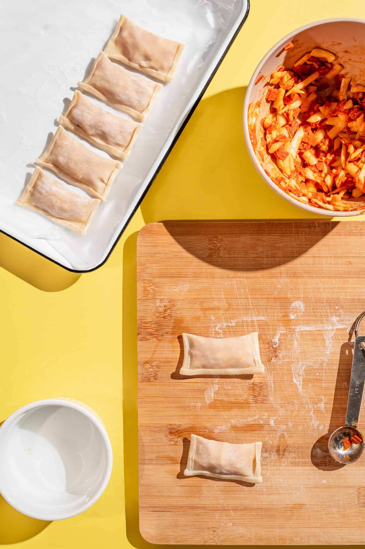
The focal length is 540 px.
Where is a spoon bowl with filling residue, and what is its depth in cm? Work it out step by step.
Location: (341, 447)
Opposite edges: (344, 464), (346, 426)
Size in pixels = sqrt((346 - 344)^2 + (464 - 426)^2) = 38 px
True size ≈ 3.0 cm
Depth = focal length * true size / size in pixels = 540 * 3.0 / 38 = 42.6 cm
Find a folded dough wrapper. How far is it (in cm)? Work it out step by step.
Location: (79, 164)
Opposite edges: (49, 145), (111, 184)
Size in pixels = sqrt((111 - 49)^2 + (184 - 145)^2) = 73 px
True size ≈ 5.9 cm
Depth = focal length * true size / size in pixels = 540 * 5.9 / 73 = 43.6 cm
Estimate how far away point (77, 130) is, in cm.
43.9
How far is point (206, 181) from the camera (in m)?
0.448
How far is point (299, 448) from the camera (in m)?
0.438
